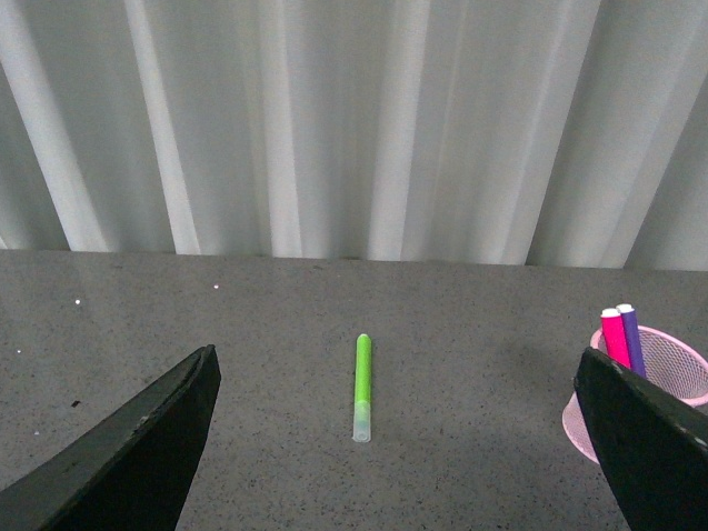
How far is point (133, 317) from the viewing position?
536 millimetres

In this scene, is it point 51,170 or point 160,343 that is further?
point 51,170

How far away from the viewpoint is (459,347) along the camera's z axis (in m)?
0.511

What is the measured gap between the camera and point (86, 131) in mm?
583

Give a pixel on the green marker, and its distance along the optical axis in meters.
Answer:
[364,371], 0.456 meters

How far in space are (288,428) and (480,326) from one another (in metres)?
0.269

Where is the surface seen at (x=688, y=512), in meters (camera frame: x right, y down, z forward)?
(0.053, 0.039, 0.070)

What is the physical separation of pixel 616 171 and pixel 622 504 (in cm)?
61.9

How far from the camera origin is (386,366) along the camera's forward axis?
1.570 feet

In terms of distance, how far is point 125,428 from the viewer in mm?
70

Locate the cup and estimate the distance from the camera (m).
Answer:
(681, 378), 0.374 m

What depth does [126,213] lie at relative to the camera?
2.194 ft

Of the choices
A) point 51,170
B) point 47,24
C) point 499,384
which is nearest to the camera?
point 499,384

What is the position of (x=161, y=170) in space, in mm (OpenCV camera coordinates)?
(-256, -127, 590)

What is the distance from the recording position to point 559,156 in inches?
24.23

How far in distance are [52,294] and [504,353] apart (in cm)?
57.0

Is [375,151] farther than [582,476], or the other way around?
[375,151]

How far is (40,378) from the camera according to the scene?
1.470 feet

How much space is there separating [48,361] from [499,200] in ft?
1.939
